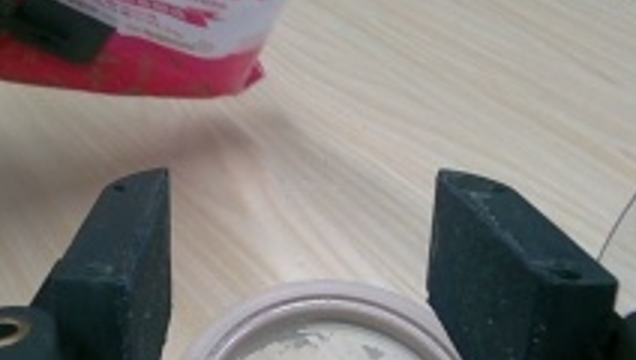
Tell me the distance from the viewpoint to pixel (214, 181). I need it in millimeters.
336 millimeters

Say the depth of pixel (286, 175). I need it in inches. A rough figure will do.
13 inches

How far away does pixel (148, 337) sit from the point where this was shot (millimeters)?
81 millimeters

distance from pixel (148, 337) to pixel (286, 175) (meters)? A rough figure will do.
0.26 meters

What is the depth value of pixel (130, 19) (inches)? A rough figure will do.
10 inches

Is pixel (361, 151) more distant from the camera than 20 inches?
no

